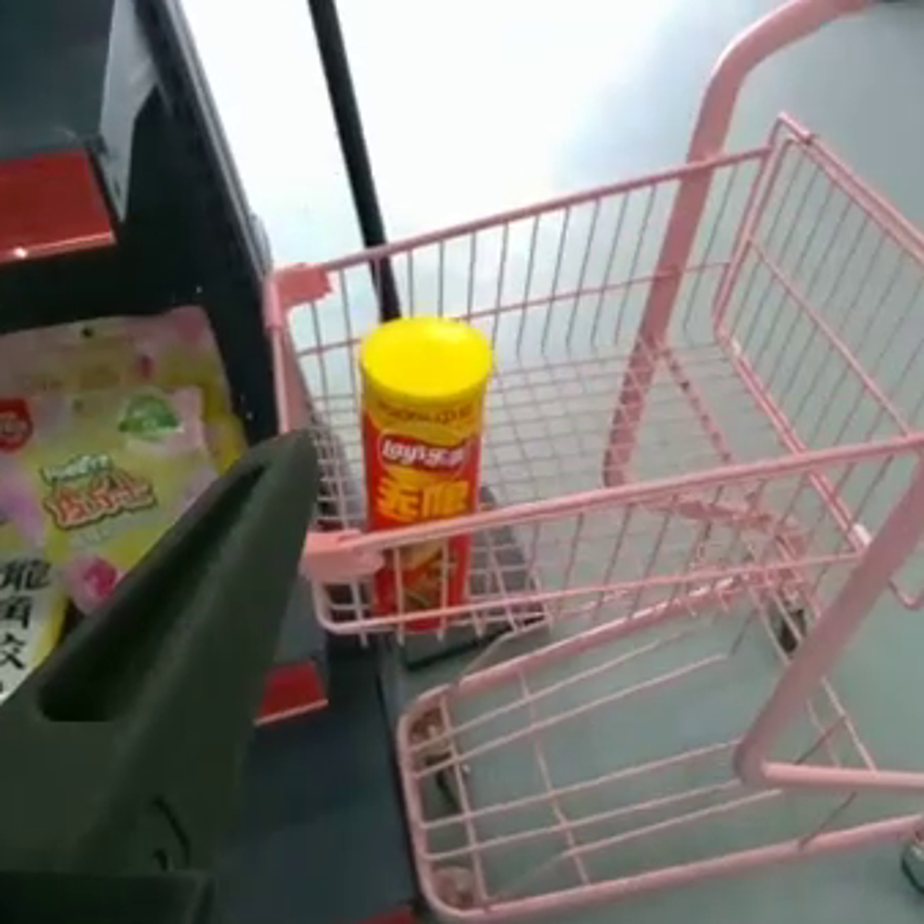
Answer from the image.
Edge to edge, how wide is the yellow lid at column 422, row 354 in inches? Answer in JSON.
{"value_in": 2.7}
